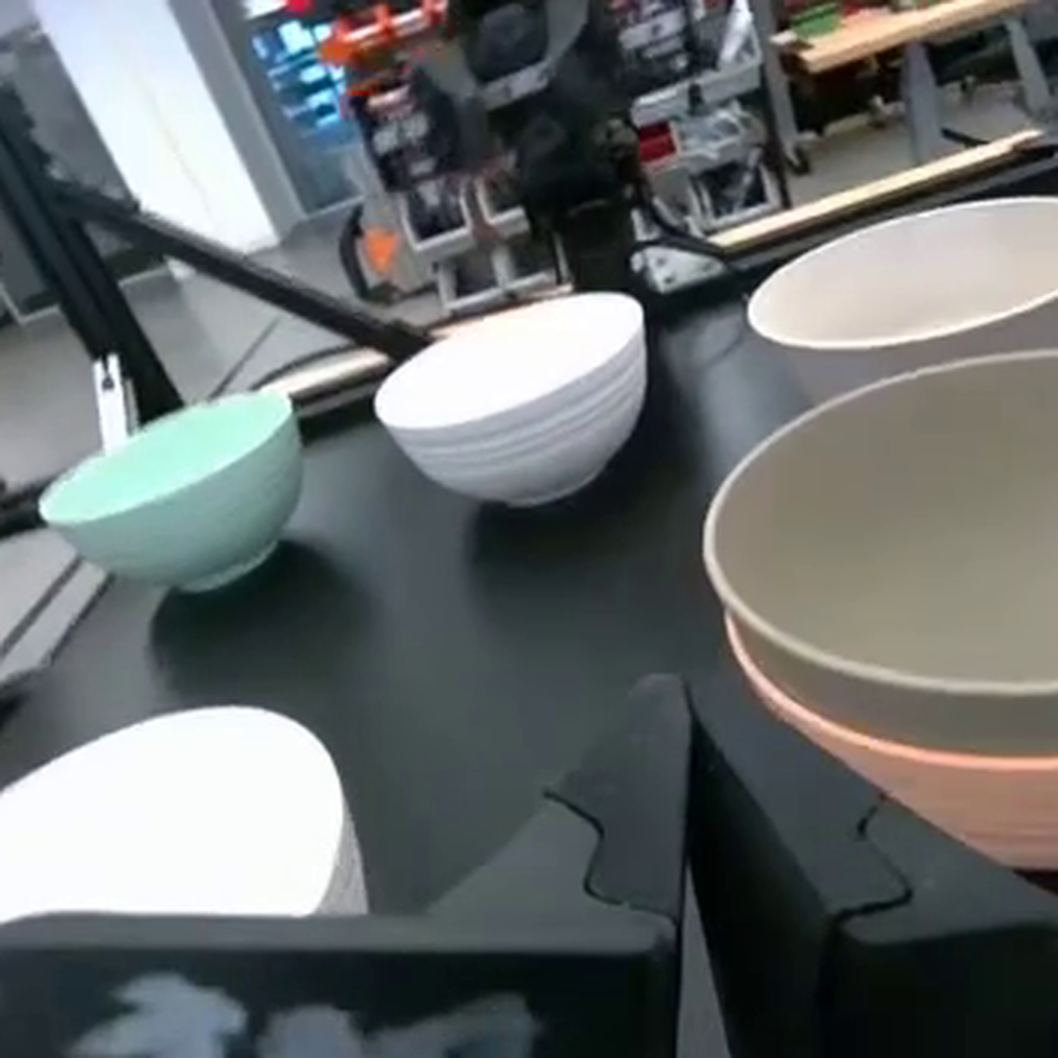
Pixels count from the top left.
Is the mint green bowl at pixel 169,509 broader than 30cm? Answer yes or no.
No.
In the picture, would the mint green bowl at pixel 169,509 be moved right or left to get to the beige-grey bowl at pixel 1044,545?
Right.
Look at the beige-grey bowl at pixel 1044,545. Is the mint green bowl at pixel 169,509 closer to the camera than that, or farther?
Farther.
